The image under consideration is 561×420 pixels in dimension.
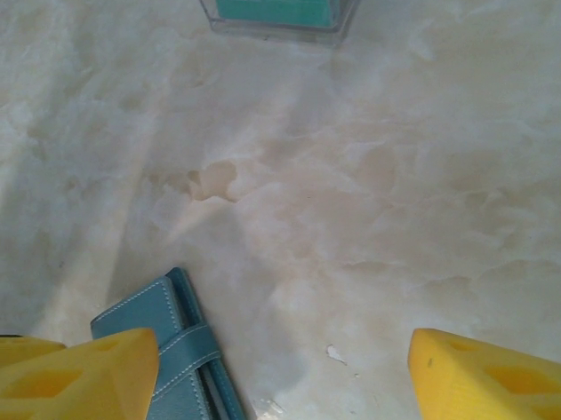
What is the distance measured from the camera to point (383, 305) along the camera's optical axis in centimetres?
17.0

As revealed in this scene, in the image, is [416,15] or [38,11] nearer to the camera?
[416,15]

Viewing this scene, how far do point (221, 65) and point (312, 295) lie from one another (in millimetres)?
170

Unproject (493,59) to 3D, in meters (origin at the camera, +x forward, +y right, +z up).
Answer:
(0.170, 0.105, 0.074)

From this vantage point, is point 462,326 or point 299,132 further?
point 299,132

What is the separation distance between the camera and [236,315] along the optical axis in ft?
0.669

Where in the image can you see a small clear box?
(344, 19)

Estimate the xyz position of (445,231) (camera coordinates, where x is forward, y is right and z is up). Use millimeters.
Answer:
(165, 78, -10)

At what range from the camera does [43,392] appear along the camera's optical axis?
7.0cm

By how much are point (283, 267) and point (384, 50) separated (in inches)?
5.31

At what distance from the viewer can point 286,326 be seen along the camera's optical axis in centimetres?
19.0

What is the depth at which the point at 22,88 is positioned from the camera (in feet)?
1.192

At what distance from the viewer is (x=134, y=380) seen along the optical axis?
80mm

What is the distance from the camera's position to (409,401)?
0.157 m

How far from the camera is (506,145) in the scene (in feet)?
0.526

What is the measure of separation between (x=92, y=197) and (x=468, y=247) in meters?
0.269

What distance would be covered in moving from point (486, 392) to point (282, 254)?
5.63 inches

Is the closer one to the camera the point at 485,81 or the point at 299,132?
the point at 485,81
